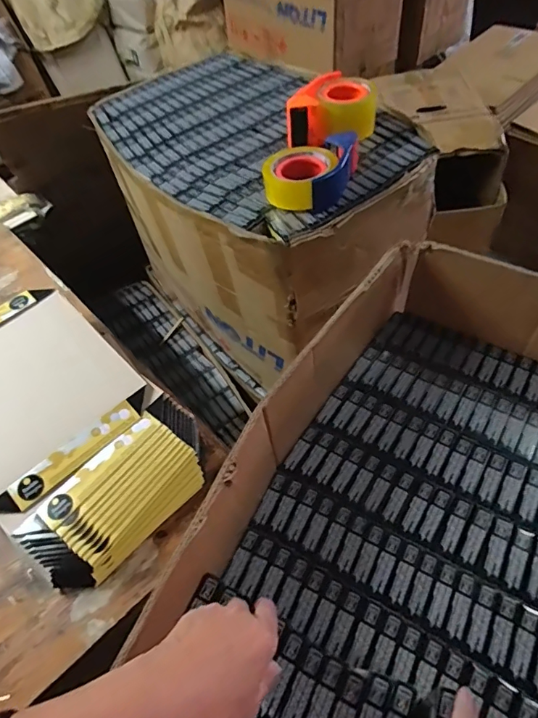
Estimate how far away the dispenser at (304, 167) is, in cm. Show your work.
Opposite edges: (261, 169), (355, 169)
Actual size: about 13.3 cm
Size in the image = 355 - 261 = 94 px
Focal length: about 470 px
Depth = focal length * actual size / size in the image = 470 * 13.3 / 94 = 66.5 cm
